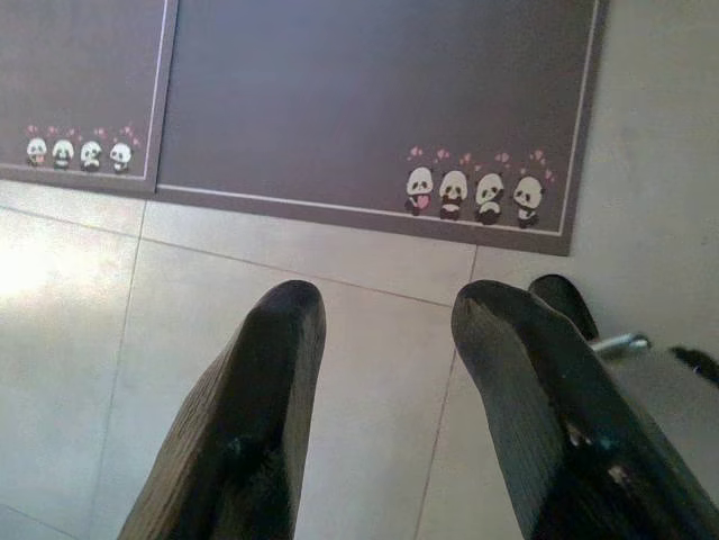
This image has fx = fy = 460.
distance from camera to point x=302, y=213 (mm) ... 687
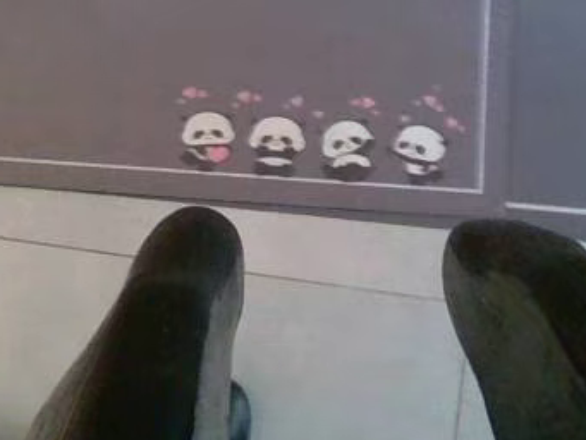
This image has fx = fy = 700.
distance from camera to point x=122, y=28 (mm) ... 640
